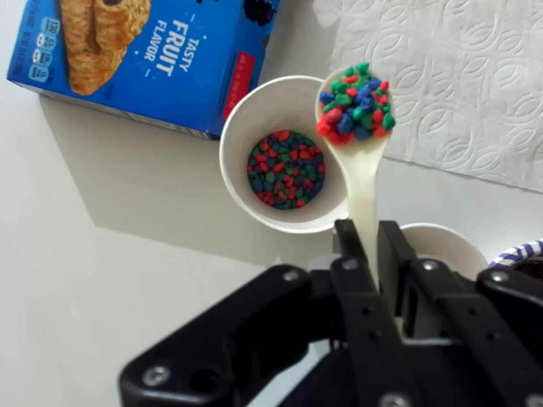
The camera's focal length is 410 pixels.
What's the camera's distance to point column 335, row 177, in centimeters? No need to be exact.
32 centimeters.
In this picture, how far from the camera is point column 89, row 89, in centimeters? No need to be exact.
29 centimeters.
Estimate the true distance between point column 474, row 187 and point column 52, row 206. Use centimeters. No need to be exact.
35 centimeters.
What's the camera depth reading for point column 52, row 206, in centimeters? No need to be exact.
34 centimeters.
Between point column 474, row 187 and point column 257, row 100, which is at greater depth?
Point column 474, row 187.
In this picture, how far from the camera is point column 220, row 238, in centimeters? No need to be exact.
34 centimeters.
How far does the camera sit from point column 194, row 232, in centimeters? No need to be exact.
34 centimeters.
